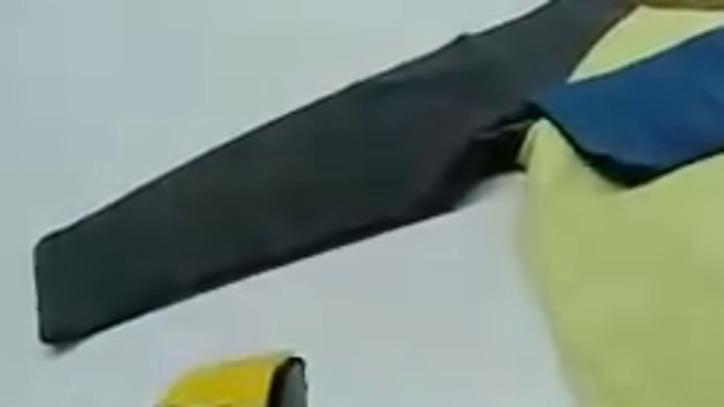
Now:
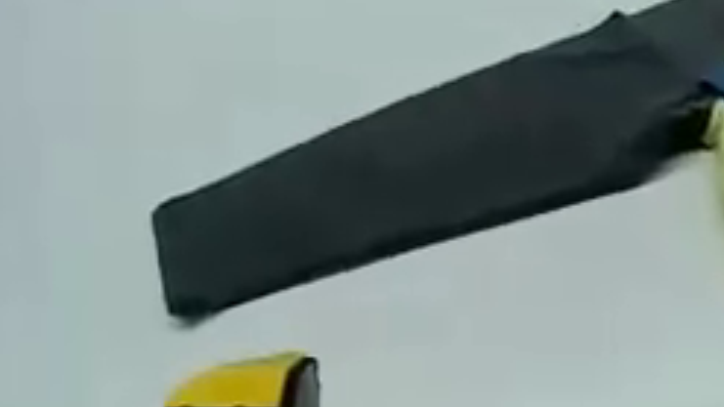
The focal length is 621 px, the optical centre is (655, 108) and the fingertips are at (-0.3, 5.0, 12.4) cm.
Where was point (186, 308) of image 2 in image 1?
[56, 336]
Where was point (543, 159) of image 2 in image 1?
[363, 185]
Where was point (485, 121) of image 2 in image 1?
[319, 146]
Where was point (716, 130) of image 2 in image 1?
[529, 151]
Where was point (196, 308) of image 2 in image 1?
[65, 336]
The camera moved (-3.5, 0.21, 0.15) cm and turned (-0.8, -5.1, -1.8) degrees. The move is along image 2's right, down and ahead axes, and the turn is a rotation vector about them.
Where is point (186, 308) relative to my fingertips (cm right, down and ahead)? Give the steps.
Match in image 1: (56, 336)
Lens distortion: too large to triangulate
Depth by eye ≈ 21.4 cm
Right of the camera ≈ -21.6 cm
Down from the camera ≈ 9.3 cm
Offset = (right, down, depth) − fingertips = (-21.6, 9.3, 21.4) − (-0.3, 5.0, 12.4) = (-21.3, 4.3, 9.0) cm
Between the fingers? no
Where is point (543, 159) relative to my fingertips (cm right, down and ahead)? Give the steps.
Match in image 1: (363, 185)
Lens distortion: too large to triangulate
Depth by eye ≈ 31.1 cm
Right of the camera = (x − centre x) × depth ÷ focal length = (543 − 655) × 31.1 ÷ 621 = -5.6 cm
Down from the camera = (y − centre y) × depth ÷ focal length = (159 − 108) × 31.1 ÷ 621 = 2.6 cm
Offset = (right, down, depth) − fingertips = (-5.6, 2.6, 31.1) − (-0.3, 5.0, 12.4) = (-5.3, -2.4, 18.7) cm
Between the fingers? no
